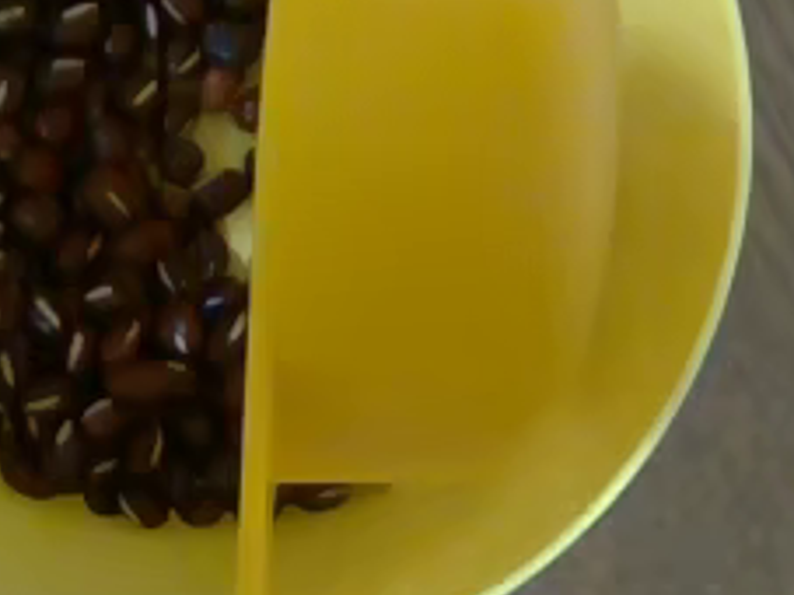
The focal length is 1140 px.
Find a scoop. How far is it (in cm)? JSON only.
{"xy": [445, 26], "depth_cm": 10.1}
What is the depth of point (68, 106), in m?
0.151
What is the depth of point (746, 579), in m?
0.214
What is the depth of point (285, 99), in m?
0.100
